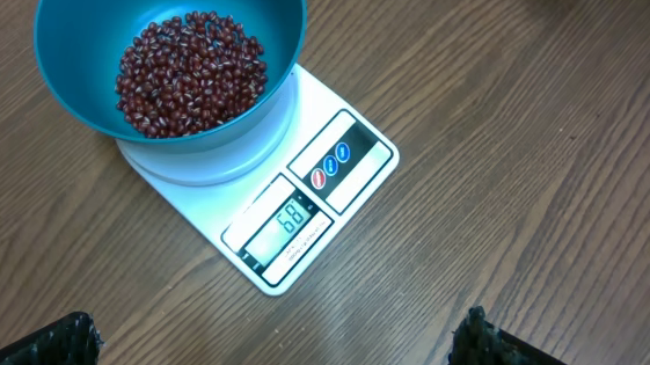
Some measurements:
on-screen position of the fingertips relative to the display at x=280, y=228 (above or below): below
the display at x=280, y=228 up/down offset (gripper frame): 0.068 meters down
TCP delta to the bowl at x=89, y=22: 0.136 meters left, 0.070 meters up and 0.223 meters forward
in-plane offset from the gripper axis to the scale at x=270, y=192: 0.008 meters left and 0.046 meters down
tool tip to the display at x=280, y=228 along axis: 0.171 meters
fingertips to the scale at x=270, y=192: 0.191 meters
